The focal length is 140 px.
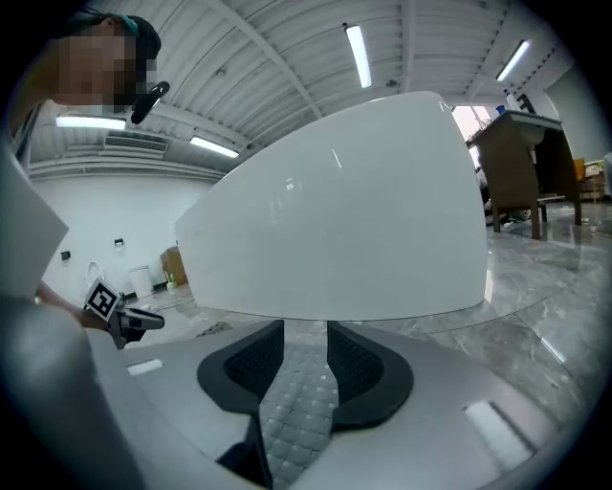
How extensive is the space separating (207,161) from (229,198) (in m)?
3.977

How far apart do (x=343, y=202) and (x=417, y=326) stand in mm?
345

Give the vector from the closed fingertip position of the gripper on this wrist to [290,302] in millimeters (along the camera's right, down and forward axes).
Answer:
(-45, 124, 334)

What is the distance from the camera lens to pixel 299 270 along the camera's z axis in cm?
40.6

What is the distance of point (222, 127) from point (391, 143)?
3.361 meters

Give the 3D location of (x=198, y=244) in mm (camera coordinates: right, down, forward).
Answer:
(-535, -13, 619)

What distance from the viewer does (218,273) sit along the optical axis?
0.583 m

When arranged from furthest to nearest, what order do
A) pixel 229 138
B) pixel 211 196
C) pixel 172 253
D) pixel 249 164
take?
pixel 229 138 > pixel 172 253 > pixel 211 196 > pixel 249 164

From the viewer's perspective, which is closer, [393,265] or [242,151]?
[393,265]

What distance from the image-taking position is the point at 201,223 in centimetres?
57.7

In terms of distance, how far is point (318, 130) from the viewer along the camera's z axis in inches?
12.27

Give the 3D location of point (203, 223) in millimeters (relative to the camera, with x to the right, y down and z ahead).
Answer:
(-467, -107, 569)

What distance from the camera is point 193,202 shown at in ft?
9.718

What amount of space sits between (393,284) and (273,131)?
3858 millimetres

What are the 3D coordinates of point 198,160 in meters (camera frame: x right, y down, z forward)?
(-2.717, -2.184, 2.809)

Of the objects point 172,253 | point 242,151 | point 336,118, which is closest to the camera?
point 336,118

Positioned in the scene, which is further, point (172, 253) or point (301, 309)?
point (172, 253)

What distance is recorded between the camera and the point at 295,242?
0.394m

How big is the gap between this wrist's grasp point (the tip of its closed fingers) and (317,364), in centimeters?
23.2

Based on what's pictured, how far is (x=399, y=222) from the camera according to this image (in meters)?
0.284

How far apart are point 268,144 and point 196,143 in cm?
183.4

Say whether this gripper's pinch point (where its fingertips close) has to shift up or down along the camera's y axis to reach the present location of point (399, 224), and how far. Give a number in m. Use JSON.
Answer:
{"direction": "up", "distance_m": 0.103}

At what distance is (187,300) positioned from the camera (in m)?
0.935

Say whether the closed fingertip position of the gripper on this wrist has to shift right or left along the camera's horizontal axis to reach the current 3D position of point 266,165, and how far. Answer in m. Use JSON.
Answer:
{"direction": "left", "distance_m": 0.113}

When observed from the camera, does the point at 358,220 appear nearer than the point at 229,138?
Yes

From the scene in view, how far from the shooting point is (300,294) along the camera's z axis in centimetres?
41.8

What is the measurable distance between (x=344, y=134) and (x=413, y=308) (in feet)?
1.494
